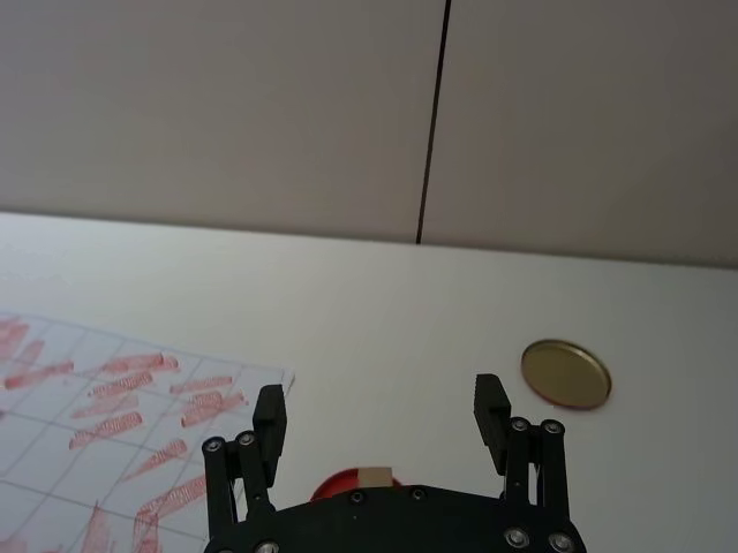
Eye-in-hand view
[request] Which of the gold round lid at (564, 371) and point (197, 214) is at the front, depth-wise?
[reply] the gold round lid at (564, 371)
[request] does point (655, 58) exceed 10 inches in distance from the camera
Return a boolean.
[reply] true
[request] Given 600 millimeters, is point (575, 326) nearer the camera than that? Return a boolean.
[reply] true
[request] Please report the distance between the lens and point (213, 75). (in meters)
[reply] 0.390 meters
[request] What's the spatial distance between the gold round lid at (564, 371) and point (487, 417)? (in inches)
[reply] 9.0 inches
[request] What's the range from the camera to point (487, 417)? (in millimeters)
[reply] 155 millimeters
